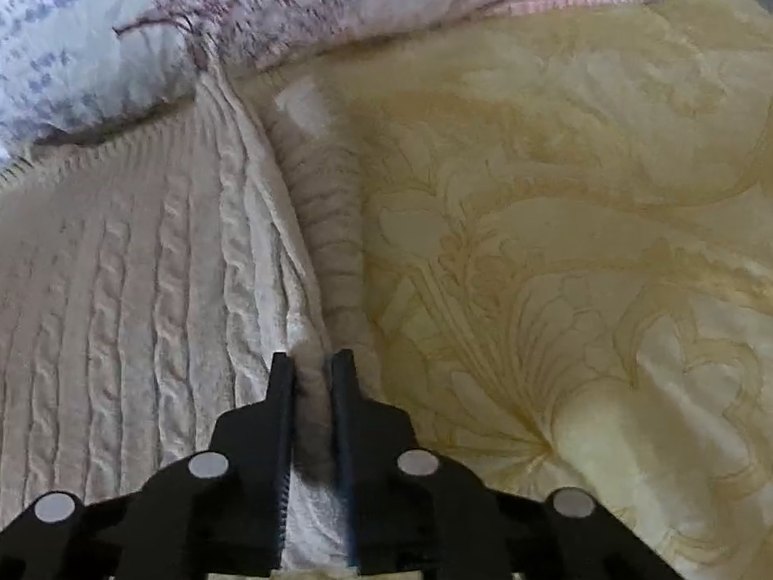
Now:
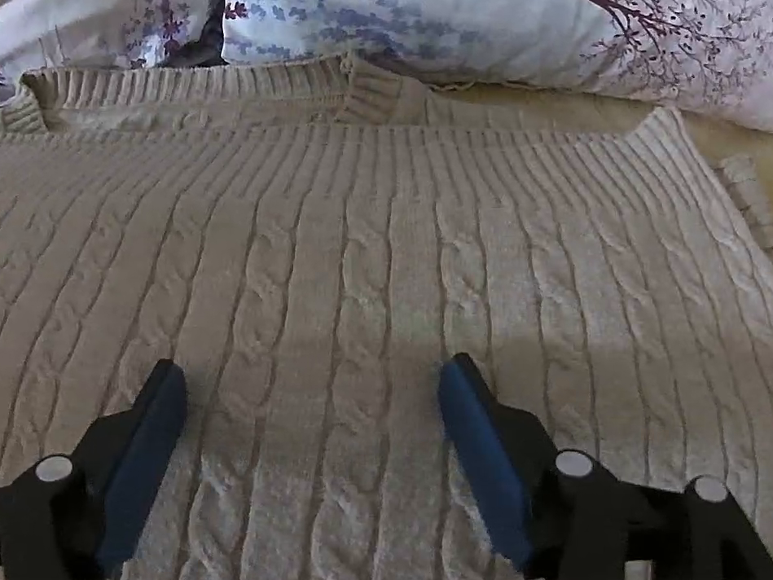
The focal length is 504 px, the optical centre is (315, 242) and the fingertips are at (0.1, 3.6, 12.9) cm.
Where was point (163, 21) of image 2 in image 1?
out of view
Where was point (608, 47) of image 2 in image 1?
[187, 49]
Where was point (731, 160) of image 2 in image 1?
[290, 89]
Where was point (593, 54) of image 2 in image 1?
[181, 61]
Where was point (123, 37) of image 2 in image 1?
out of view
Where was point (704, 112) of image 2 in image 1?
[332, 46]
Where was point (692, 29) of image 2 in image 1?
out of view
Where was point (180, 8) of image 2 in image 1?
out of view
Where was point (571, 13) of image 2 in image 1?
[141, 43]
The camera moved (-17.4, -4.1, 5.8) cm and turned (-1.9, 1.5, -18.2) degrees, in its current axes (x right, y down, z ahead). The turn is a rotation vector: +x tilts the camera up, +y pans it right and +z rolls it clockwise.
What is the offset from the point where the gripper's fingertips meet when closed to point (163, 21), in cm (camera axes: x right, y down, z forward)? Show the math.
Same point in image 1: out of view, so can't triangulate
Depth by eye ≈ 23.7 cm
Right of the camera ≈ -8.0 cm
Down from the camera ≈ -11.6 cm
Offset = (right, down, depth) - fingertips = (-8.0, -11.6, 23.7) - (0.1, 3.6, 12.9) = (-8.1, -15.2, 10.8) cm
Between the fingers? no
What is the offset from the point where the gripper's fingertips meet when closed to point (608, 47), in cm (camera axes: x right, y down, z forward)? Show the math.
Same point in image 1: (187, 49)
Lens distortion: too large to triangulate
Depth by eye ≈ 19.1 cm
Right of the camera ≈ 13.5 cm
Down from the camera ≈ -9.0 cm
Offset = (right, down, depth) - fingertips = (13.5, -9.0, 19.1) - (0.1, 3.6, 12.9) = (13.4, -12.6, 6.2) cm
Between the fingers? no
